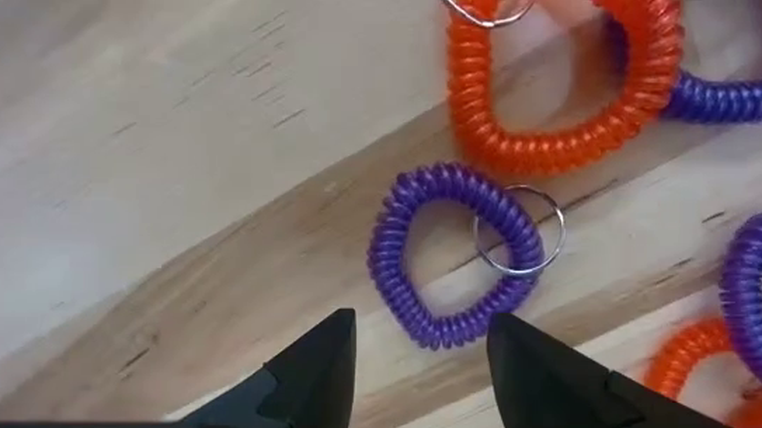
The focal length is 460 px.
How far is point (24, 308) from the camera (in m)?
0.130
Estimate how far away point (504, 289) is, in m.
0.129
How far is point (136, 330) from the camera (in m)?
0.134
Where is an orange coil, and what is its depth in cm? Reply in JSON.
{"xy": [549, 153], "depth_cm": 10.9}
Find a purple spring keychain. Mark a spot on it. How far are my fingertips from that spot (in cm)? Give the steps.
Where the fingertips would meet: at (431, 335), depth: about 11.0 cm
Purple spring keychain: at (444, 181), depth: about 11.6 cm
Ahead = object depth - fingertip depth = 11.6 - 11.0 = 0.6 cm
Right of the fingertips: about 0.4 cm
Down from the fingertips: about -3.8 cm
Straight-line distance = sqrt(ahead^2 + right^2 + down^2) = sqrt(0.6^2 + 0.4^2 + (-3.8)^2) = 3.9 cm
